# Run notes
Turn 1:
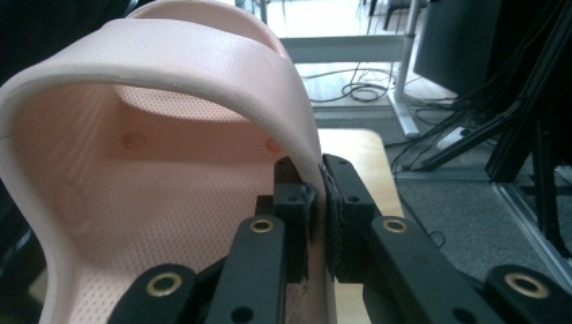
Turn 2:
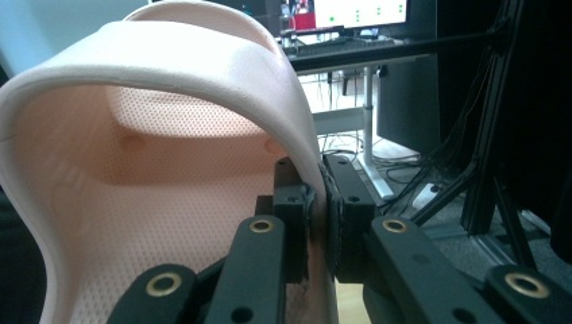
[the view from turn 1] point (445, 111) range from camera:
1.68 m
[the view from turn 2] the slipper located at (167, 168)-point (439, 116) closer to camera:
the slipper located at (167, 168)
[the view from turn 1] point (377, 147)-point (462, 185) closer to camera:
point (377, 147)
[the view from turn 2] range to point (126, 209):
0.16 m
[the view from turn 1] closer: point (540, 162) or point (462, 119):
point (540, 162)
